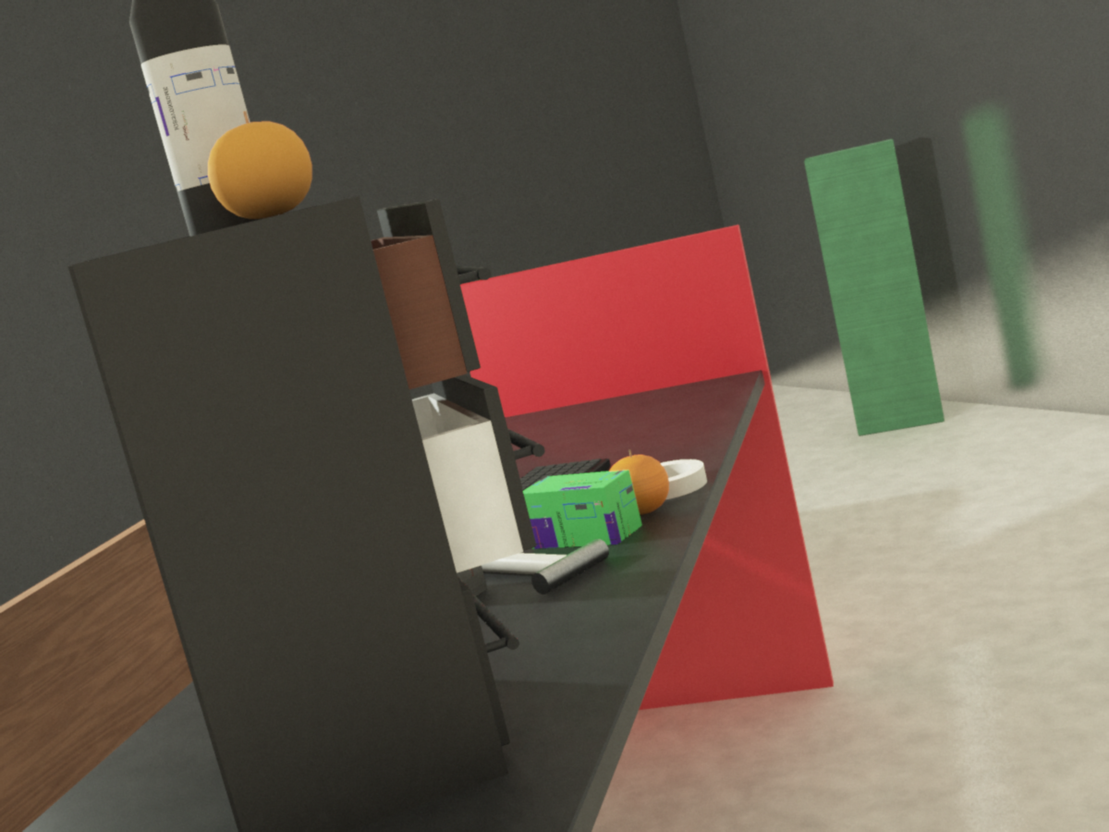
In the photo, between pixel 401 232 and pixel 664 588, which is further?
pixel 664 588

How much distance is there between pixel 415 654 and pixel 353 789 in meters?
0.12

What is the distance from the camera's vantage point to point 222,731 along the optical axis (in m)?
1.07

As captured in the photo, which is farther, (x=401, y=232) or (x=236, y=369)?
(x=401, y=232)

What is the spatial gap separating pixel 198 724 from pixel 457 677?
1.441 ft

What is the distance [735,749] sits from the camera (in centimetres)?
254.8

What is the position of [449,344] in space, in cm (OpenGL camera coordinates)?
(-8.5, 5.8, -111.3)

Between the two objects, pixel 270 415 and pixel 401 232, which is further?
pixel 401 232

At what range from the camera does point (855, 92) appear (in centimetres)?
468.8

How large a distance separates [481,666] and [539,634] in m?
0.31

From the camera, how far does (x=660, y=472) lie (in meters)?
1.79

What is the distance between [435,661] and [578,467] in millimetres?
991

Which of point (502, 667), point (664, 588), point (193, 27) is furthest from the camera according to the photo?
point (664, 588)

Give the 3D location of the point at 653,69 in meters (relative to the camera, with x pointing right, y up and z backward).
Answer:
(0.393, 1.369, -5.455)

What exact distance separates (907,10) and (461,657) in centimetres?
374.8

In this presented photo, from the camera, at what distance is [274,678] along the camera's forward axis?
1.08 meters

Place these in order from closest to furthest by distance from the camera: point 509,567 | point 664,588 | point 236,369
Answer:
1. point 236,369
2. point 664,588
3. point 509,567

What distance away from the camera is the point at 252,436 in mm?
1053

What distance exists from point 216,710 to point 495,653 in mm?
417

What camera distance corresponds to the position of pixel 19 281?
4.51 metres

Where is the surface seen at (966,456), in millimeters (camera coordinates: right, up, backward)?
(1204, -118, -4035)

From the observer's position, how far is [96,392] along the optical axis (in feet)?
15.21

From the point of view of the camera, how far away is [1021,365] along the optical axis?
4.36m
